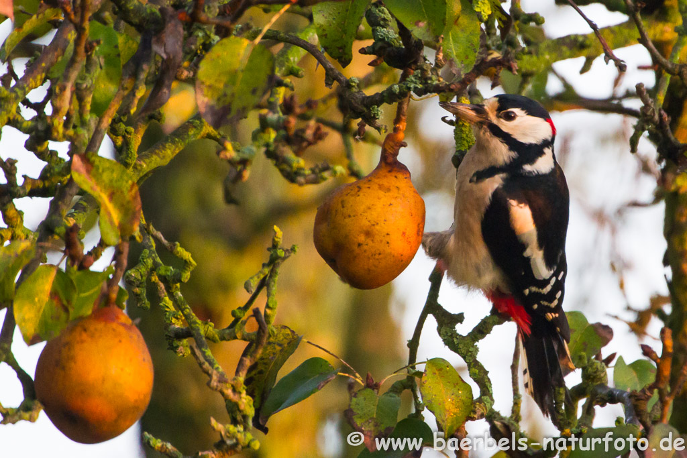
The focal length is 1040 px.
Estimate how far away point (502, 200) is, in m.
0.653
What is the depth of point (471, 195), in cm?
66.1
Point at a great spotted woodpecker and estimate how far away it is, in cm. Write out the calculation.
Position in the image: (513, 231)
Edge pixels: (494, 96), (546, 412)
Size in pixels = sqrt((546 - 494)^2 + (412 - 96)^2) = 320 px
Physical size ≈ 20.7 cm
Distance from the camera = focal length * physical size / size in pixels = 1040 * 20.7 / 320 = 67.3 cm
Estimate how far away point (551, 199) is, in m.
0.668
